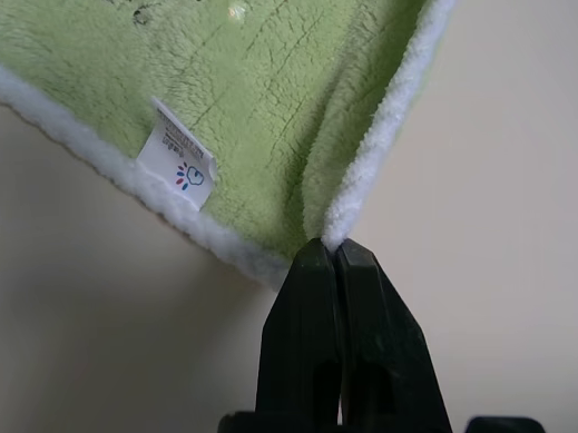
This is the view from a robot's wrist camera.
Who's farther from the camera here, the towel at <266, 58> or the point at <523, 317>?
the point at <523, 317>
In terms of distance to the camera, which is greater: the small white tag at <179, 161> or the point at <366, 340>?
the small white tag at <179, 161>
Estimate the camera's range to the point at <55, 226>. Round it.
15 centimeters
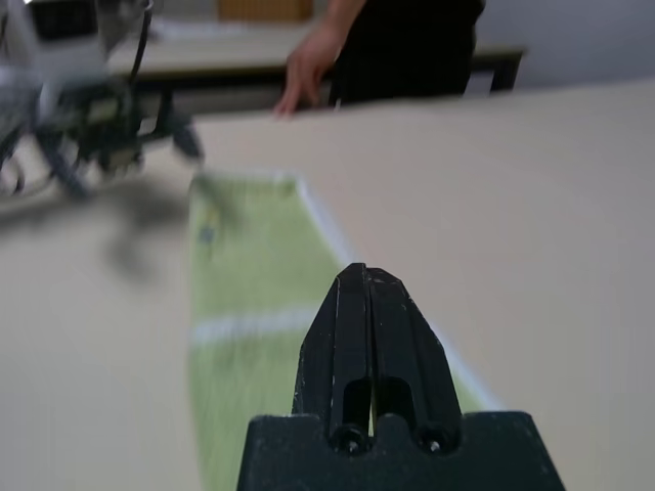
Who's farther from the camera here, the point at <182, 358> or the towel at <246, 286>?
the towel at <246, 286>
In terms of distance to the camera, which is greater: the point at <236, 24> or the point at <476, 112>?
the point at <236, 24>
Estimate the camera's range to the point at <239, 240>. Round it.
31 centimeters
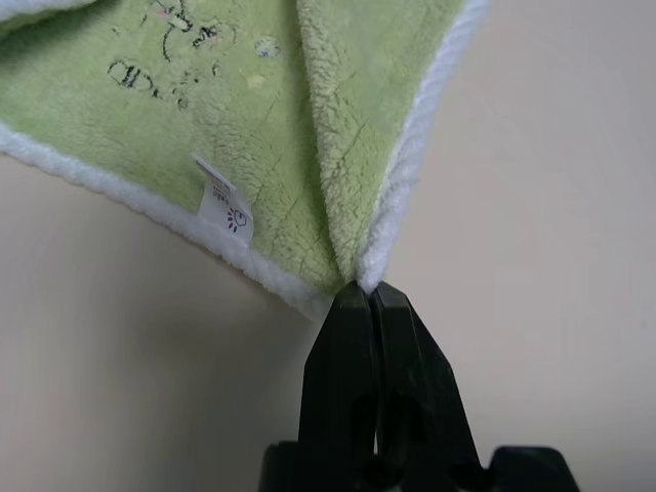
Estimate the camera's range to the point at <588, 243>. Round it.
20 centimeters
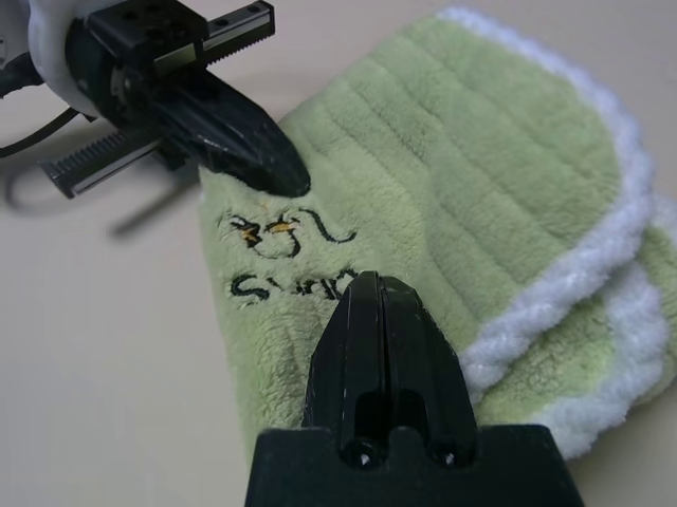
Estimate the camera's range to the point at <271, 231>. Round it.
15 centimeters
